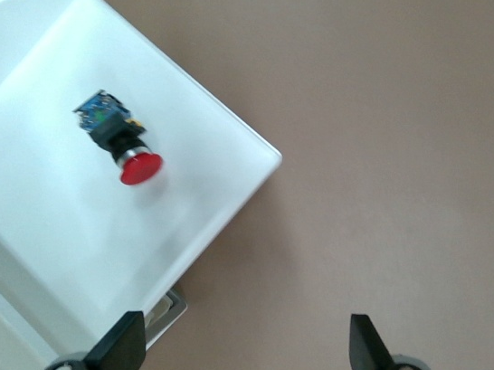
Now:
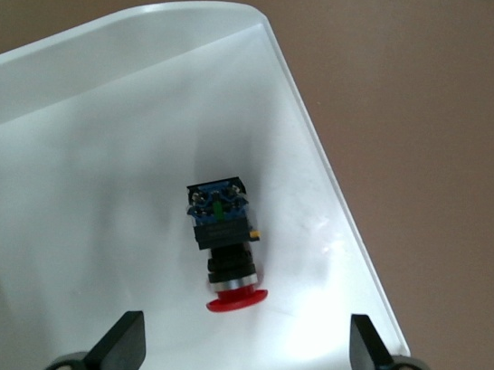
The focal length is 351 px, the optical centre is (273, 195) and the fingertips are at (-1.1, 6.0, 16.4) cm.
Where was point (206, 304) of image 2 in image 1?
[120, 179]
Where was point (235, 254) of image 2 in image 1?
[123, 138]
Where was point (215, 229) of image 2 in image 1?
[102, 128]
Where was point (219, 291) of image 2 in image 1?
[122, 165]
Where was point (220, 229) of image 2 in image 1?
[105, 127]
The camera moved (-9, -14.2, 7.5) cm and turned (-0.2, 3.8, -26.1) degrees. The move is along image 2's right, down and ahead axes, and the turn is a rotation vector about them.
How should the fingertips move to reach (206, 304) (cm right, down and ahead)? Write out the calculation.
Same point in image 1: (120, 179)
Lens distortion: small
Without the rotation = (120, 179) rotated by (0.2, -3.8, 26.1) degrees = (116, 104)
Parallax in y = 104 - 304 = -200 px
Pixels from centre = 104 - 195 = -91 px
Depth = (focal length * move down - pixels from centre * move ahead) / parallax = (351 * (-14.2) - (-91) * 7.5) / (-200) = (-4984.2 - (-682.5)) / (-200) = -4301.7 / (-200) = 21.5 cm
Right of the camera = (x - centre x) * depth / focal length = (206 - 273) * 21.5 / 351 = -4.1 cm
Down from the camera = (y - centre y) * depth / focal length = (304 - 195) * 21.5 / 351 = 6.7 cm
From the fingertips = (right, down, depth) - fingertips = (-4.1, 6.7, 21.5) - (-1.1, 6.0, 16.4) = (-3.0, 0.7, 5.1) cm
Between the fingers? no
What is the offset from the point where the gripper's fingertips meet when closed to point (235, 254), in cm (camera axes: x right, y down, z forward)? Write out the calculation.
Same point in image 1: (123, 138)
Lens distortion: small
Without the rotation = (123, 138) rotated by (0.2, -3.8, 26.1) degrees = (138, 68)
Parallax in y = 68 - 254 = -186 px
Pixels from centre = 68 - 195 = -127 px
Depth = (focal length * move down - pixels from centre * move ahead) / parallax = (351 * (-14.2) - (-127) * 7.5) / (-186) = (-4984.2 - (-952.5)) / (-186) = -4031.7 / (-186) = 21.7 cm
Right of the camera = (x - centre x) * depth / focal length = (235 - 273) * 21.7 / 351 = -2.3 cm
Down from the camera = (y - centre y) * depth / focal length = (254 - 195) * 21.7 / 351 = 3.6 cm
From the fingertips = (right, down, depth) - fingertips = (-2.3, 3.6, 21.7) - (-1.1, 6.0, 16.4) = (-1.2, -2.4, 5.3) cm
Between the fingers? no
